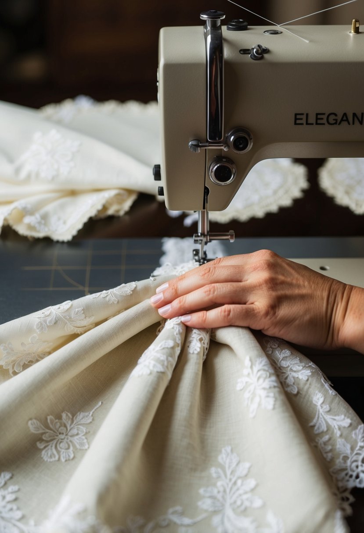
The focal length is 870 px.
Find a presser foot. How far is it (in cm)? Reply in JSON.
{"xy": [207, 237], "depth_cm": 78.0}
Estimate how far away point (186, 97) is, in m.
0.703
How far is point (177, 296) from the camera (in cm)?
72.5
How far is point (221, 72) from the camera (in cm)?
69.3
